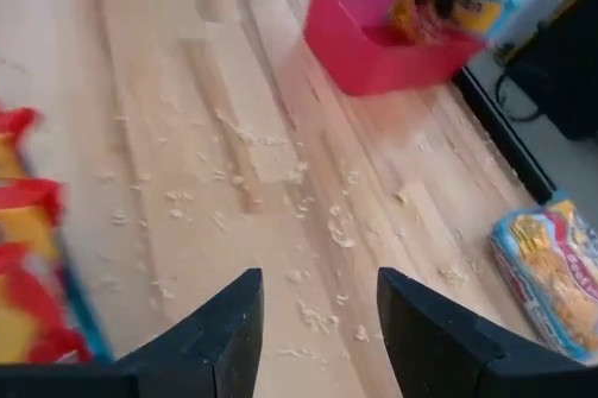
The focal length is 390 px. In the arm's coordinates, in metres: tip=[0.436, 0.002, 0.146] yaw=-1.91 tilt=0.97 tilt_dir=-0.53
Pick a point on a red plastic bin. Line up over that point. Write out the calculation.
Red plastic bin: pixel (375, 63)
Where the gripper would land: (235, 381)
Offset right in the image ≈ 0.101 m
Offset up in the image ≈ 0.273 m
Image right, in the arm's axes = (cos(yaw), sin(yaw)) = (cos(-1.91), sin(-1.91)) = (-0.333, -0.943)
Image up, in the arm's axes = (-sin(yaw), cos(yaw)) = (0.943, -0.333)
Move = offset right × image right + offset up × image up = 0.101 × (-0.333, -0.943) + 0.273 × (0.943, -0.333) = (0.224, -0.186) m
Target = tip + move = (0.436, 0.002) + (0.224, -0.186) = (0.660, -0.184) m
Distance to move = √(0.224² + (-0.186)²) = 0.291 m
Lined up already (within 0.02 m)? 0.291 ≥ 0.02, so no
